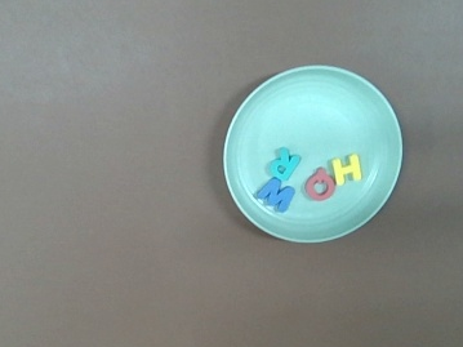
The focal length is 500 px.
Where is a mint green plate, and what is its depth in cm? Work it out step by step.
Location: (317, 115)
Endpoints: (225, 154), (401, 154)
Apparent span = 401 − 225 = 176 px
True span ≈ 20.0 cm
Depth = focal length × true span ÷ apparent span = 500 × 20.0 ÷ 176 = 56.8 cm
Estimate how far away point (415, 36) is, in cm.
54.9
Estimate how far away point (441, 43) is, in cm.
54.9
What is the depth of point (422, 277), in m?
0.615
